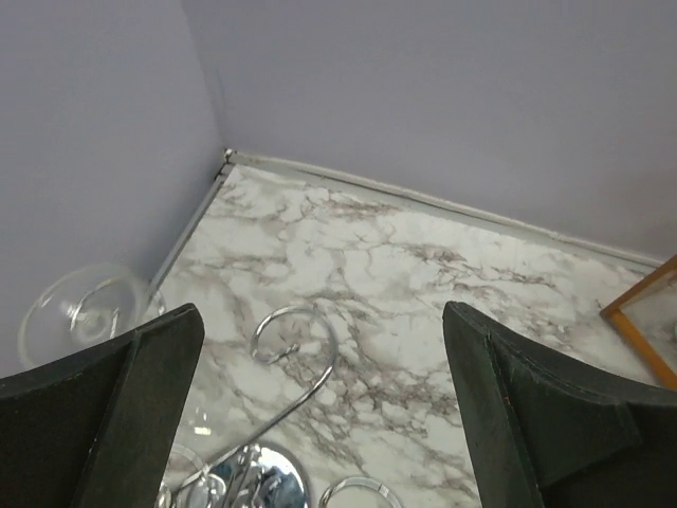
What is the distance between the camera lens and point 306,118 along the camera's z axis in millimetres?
675

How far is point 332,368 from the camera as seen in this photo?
0.563 m

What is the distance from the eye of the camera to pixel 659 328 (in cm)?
60.9

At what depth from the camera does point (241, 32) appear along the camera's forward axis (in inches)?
22.83

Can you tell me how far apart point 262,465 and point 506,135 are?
0.542m

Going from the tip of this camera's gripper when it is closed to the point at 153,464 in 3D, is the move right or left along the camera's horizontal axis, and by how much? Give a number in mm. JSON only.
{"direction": "left", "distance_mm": 43}

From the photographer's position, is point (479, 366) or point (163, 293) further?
point (163, 293)

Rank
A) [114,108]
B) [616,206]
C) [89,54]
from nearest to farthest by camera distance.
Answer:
1. [89,54]
2. [114,108]
3. [616,206]

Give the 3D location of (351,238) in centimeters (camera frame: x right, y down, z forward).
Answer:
(1.5, -3.4, 67.7)

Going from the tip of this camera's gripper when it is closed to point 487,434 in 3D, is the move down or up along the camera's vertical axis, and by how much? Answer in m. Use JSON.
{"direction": "down", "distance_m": 0.027}

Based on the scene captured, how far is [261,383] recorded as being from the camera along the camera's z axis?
549mm

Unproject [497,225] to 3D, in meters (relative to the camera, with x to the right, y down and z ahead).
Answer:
(0.265, -0.057, 0.705)

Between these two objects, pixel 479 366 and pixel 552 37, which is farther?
pixel 552 37

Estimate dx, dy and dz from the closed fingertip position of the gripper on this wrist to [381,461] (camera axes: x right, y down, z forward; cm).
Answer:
(5.5, 22.9, 35.6)

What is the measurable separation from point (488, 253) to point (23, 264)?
0.621 m

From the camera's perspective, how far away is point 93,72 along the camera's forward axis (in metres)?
0.453

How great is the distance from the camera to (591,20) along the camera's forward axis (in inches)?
17.41

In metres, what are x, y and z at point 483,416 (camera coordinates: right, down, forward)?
(0.037, 0.041, 0.109)

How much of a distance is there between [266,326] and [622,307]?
51.5 centimetres

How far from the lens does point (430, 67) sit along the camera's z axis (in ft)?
1.774

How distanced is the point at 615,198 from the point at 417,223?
29.9 cm

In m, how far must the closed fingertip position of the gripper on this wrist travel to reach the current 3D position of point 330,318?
0.458

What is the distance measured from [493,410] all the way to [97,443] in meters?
0.090

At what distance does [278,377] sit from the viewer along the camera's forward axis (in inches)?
21.83

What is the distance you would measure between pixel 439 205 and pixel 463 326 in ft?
2.042

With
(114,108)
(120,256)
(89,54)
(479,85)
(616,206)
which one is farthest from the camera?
(616,206)

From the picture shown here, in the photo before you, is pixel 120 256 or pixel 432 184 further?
pixel 432 184
